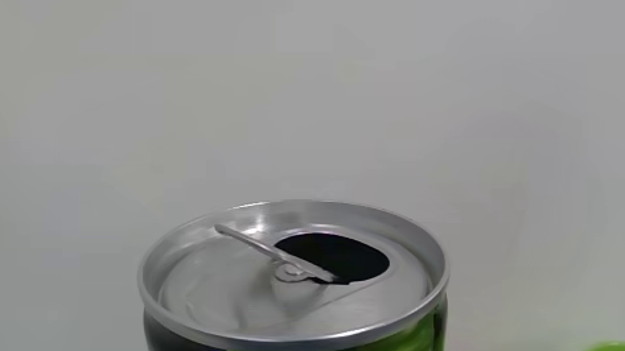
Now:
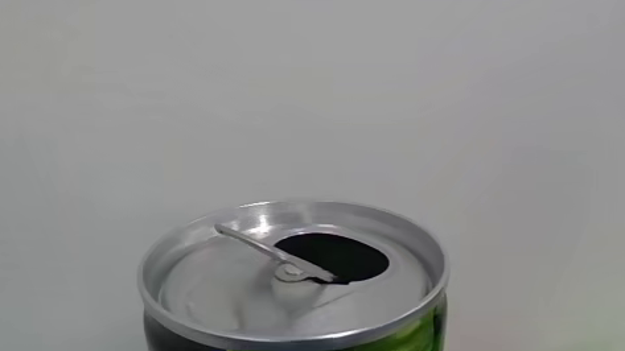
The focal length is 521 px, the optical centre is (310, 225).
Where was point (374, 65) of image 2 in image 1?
[357, 103]
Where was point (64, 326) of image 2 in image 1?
[127, 289]
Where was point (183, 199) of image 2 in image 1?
[219, 196]
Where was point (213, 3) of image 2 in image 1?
[246, 59]
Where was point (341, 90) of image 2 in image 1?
[334, 120]
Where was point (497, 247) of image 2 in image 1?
[454, 247]
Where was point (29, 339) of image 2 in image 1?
[102, 298]
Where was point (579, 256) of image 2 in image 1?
[522, 259]
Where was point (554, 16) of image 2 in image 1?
[488, 71]
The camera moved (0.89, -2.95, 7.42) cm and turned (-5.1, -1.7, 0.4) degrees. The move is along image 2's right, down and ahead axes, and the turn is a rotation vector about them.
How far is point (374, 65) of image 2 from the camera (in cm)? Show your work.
In image 1: (357, 103)
Lens distortion: small
Without the rotation = (357, 103) rotated by (5.1, 1.7, -0.4) degrees = (373, 52)
Parallax in y = 52 − 65 = -13 px
Pixels from centre = 52 − 225 = -173 px
Depth = (focal length × move down − pixels from centre × move ahead) ÷ parallax = (521 × (-2.95) − (-173) × 7.42) ÷ (-13) = (-1536.95 − (-1283.66)) ÷ (-13) = -253.29 ÷ (-13) = 19.5 cm
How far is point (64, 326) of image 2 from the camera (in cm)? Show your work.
In image 1: (127, 289)
Lens distortion: small
Without the rotation = (127, 289) rotated by (5.1, 1.7, -0.4) degrees = (146, 243)
Parallax in y = 243 − 326 = -83 px
Pixels from centre = 243 − 225 = 18 px
Depth = (focal length × move down − pixels from centre × move ahead) ÷ parallax = (521 × (-2.95) − 18 × 7.42) ÷ (-83) = (-1536.95 − 133.56) ÷ (-83) = -1670.51 ÷ (-83) = 20.1 cm
